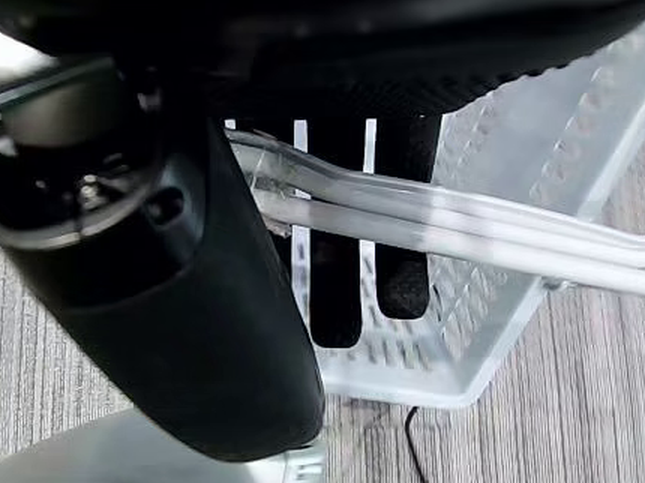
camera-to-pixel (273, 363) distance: 3.0 in
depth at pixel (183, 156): 2.2 in
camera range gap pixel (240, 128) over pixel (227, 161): 1.2 in
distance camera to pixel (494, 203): 4.1 in
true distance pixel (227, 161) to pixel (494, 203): 2.6 in
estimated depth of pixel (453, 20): 2.1 in
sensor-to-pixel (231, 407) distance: 3.0 in
